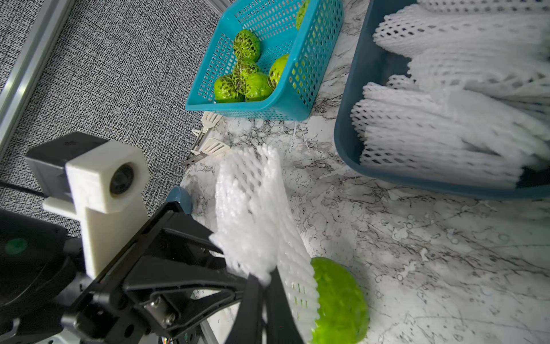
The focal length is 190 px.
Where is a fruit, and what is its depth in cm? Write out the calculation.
Location: (247, 42)
Endpoints: (233, 45), (260, 45)
Size in pixels = 260 - 233 = 27 px
Real size: about 6.7 cm
Distance = focal length * real size / size in pixels = 190 * 6.7 / 27 = 47.1 cm
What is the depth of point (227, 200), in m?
0.096
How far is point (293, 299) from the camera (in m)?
0.113
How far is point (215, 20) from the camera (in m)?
0.697
